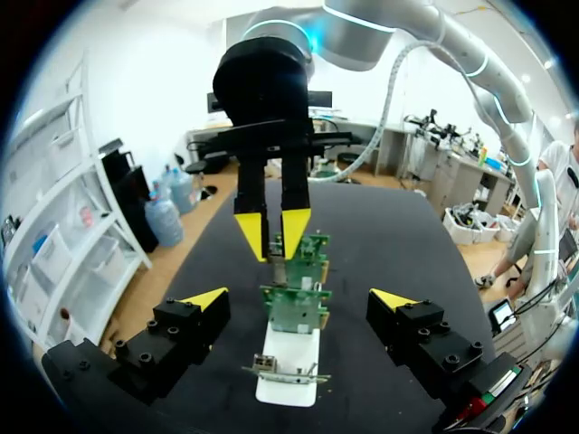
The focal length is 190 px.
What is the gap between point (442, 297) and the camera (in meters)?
0.281

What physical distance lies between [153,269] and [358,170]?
271.8 centimetres

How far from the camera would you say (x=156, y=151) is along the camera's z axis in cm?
162.6

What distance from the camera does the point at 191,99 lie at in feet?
6.579

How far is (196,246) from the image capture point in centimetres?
40.6

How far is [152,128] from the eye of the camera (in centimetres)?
147.9

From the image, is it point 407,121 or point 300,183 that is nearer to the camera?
point 300,183

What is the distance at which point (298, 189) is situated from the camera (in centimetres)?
15.2

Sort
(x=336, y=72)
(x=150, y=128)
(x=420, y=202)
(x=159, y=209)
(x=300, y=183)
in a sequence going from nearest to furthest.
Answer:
(x=300, y=183)
(x=420, y=202)
(x=159, y=209)
(x=150, y=128)
(x=336, y=72)

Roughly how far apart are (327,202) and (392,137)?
237.5cm

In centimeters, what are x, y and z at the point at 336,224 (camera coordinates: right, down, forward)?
(9.8, 0.8, 47.3)

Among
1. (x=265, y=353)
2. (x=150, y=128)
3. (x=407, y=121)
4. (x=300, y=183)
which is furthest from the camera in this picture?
(x=407, y=121)

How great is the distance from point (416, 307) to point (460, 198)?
6.785 ft

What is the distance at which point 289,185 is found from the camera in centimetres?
15.2

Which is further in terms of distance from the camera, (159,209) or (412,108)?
(412,108)

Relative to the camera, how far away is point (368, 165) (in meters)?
2.608

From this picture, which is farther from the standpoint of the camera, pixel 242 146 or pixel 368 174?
pixel 368 174

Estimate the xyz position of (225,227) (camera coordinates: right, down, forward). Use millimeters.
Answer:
(-183, 15, 464)

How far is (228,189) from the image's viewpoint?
2.205 metres

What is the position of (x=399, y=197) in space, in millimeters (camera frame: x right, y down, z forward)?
(345, -82, 582)

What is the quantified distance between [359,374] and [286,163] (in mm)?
292

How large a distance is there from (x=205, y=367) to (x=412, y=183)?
9.128 feet

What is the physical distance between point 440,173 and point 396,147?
96.2cm
